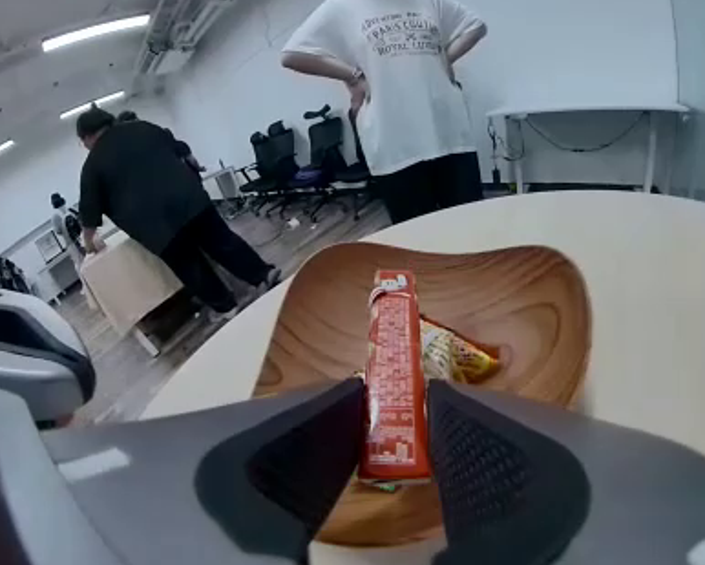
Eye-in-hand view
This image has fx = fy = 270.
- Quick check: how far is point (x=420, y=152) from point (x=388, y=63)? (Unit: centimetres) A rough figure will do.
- 31 cm
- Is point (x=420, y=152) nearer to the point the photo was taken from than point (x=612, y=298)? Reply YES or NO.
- NO
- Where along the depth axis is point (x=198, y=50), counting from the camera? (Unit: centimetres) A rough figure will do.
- 334 cm
